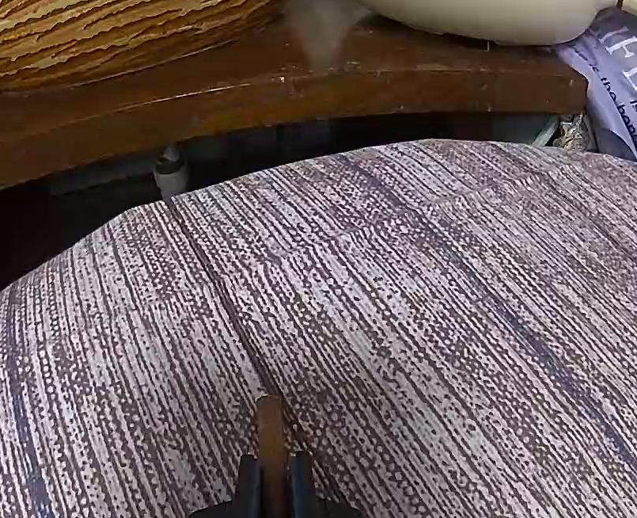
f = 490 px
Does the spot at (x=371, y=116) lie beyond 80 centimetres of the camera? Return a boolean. False
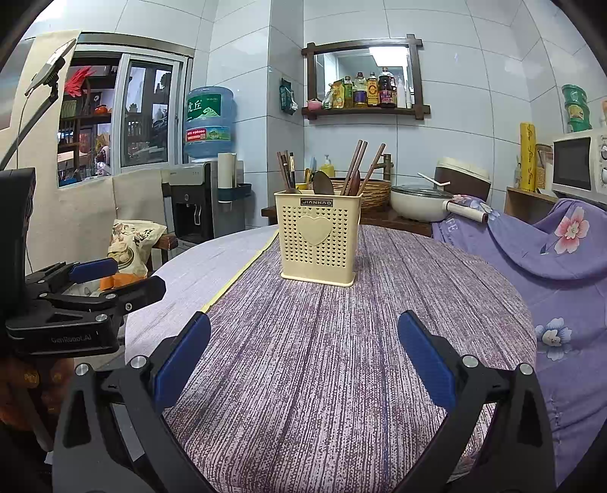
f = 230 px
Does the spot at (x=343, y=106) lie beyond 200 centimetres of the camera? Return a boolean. False
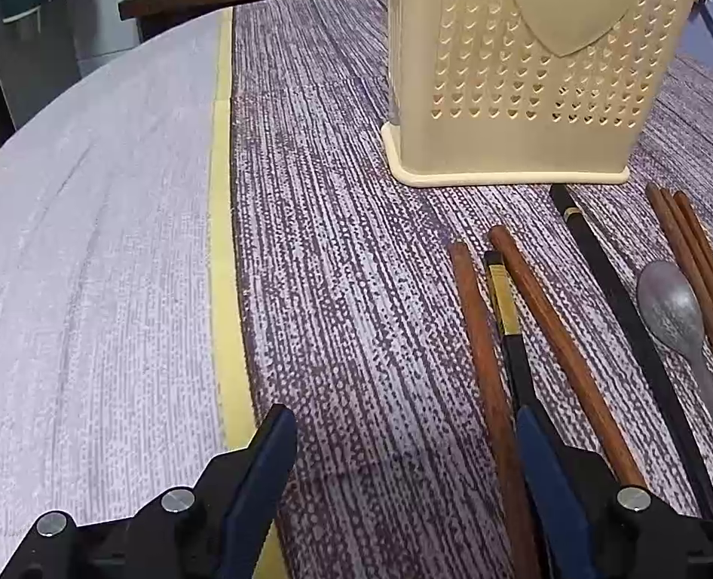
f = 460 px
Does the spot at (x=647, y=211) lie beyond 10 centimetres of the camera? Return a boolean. True
